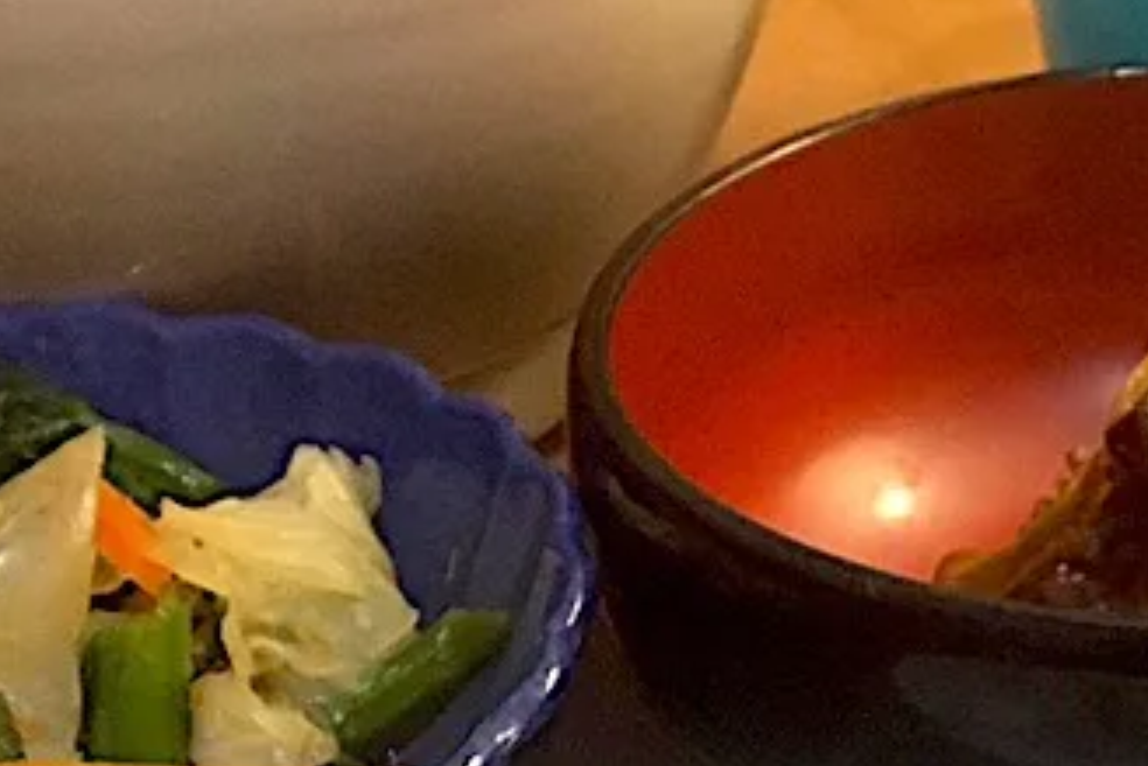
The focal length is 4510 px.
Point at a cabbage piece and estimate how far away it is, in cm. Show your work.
Location: (295, 578)
Endpoints: (264, 491), (341, 694)
Size in pixels = √((341 - 264)² + (694 - 491)²) = 217 px
Physical size ≈ 2.1 cm
Depth = focal length · physical size / size in pixels = 4510 · 2.1 / 217 = 43.6 cm
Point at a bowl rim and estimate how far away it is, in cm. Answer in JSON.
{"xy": [1118, 617], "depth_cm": 39.3}
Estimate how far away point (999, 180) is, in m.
0.480
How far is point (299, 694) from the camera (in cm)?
42.9
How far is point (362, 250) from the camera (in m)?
0.461
